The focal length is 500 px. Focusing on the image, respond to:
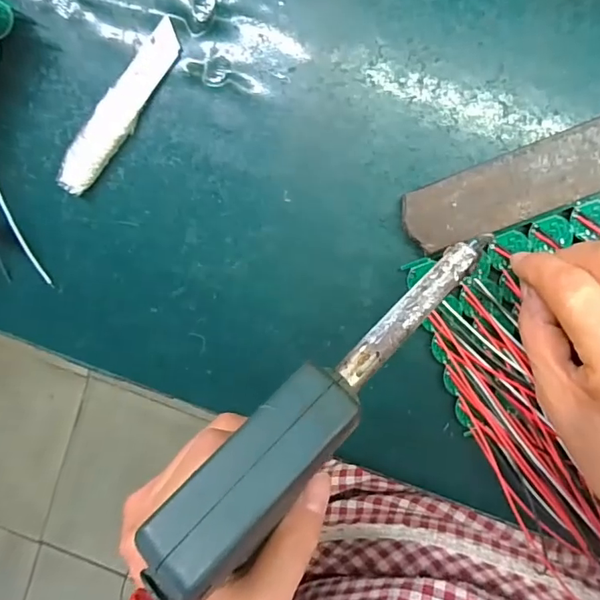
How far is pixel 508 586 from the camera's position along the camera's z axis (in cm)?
29.3

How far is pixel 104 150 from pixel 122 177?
0.02 meters

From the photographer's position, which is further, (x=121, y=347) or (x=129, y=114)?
(x=121, y=347)

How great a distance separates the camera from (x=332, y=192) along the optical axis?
26.7 cm

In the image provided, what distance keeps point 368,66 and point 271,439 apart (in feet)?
0.64

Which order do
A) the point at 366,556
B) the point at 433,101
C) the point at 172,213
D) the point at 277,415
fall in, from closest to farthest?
the point at 277,415 < the point at 433,101 < the point at 172,213 < the point at 366,556

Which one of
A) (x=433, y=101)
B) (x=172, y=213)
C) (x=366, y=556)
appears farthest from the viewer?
(x=366, y=556)

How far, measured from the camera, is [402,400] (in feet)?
0.91

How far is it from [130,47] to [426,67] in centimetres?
16.0

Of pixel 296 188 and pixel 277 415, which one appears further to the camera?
pixel 296 188

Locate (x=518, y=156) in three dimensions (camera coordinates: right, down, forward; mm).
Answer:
(108, -71, 234)

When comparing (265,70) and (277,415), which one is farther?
(265,70)

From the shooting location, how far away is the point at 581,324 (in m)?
0.18

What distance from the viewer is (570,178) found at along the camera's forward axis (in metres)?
0.23

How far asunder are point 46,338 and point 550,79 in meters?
0.32

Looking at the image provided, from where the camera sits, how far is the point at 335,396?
0.18 m

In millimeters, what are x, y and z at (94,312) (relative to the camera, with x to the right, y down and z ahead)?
(-118, 6, 301)

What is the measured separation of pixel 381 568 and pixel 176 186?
25.4cm

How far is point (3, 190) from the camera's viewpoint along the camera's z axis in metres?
0.29

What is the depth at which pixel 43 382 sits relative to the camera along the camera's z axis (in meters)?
1.14

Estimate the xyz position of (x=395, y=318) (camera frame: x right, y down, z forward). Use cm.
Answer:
(3.8, 0.7, 19.5)

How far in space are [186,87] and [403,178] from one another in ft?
0.42

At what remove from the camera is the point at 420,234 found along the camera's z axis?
248 millimetres
